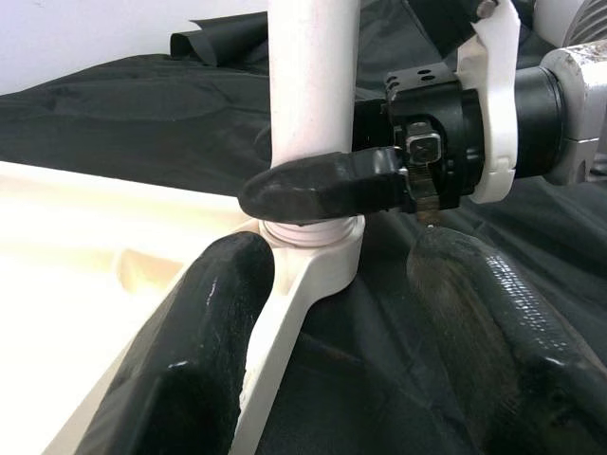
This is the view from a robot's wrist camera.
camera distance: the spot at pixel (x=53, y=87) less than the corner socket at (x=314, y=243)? No.
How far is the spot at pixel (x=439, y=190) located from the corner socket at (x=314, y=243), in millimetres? Around 63 millimetres.
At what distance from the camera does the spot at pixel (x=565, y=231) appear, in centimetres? Looks like 24.7 centimetres.
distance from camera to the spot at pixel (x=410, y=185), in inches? About 6.2 inches.
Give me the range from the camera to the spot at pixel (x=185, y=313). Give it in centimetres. The depth is 6.4 centimetres.
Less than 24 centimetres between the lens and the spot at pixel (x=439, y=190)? Yes.
